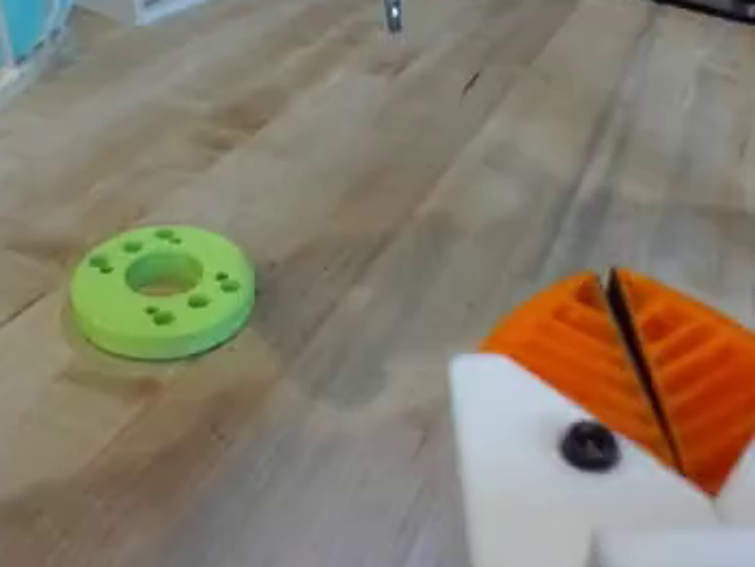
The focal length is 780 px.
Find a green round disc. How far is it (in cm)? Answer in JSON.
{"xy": [165, 281], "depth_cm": 41.3}
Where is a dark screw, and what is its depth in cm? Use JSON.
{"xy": [587, 443], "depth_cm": 11.9}
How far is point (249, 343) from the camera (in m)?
0.39
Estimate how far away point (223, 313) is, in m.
0.38
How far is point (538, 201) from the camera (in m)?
0.53
